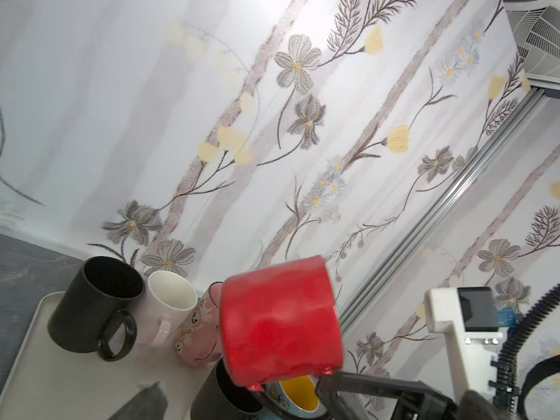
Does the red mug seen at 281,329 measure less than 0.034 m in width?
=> No
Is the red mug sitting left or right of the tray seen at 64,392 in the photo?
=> Right
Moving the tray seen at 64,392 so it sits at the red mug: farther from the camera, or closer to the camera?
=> Closer
